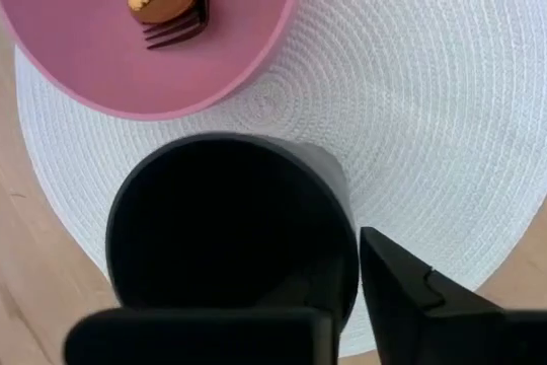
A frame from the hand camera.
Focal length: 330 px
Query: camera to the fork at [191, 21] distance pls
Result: It's about 7.4 in away.
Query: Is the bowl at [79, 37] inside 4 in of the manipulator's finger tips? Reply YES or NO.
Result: NO
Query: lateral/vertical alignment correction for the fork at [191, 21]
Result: 3.3 in left and 3.1 in up in the gripper's own frame.
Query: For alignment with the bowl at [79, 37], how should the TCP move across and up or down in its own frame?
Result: Aligning the claw with the bowl at [79, 37] in the gripper's frame takes 5.5 in left and 2.7 in up.
